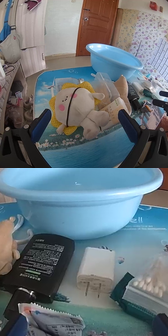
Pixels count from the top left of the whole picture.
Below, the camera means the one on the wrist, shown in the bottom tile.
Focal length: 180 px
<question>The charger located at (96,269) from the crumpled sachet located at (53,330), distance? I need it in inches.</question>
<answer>Roughly 3.0 in.</answer>
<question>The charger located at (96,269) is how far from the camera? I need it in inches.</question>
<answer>Roughly 7.2 in.</answer>
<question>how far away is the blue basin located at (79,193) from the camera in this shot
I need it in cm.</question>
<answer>Roughly 15.3 cm.</answer>
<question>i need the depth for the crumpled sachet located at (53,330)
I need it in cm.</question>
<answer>Roughly 13.6 cm.</answer>
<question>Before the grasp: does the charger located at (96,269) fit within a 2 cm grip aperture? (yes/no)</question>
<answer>No.</answer>
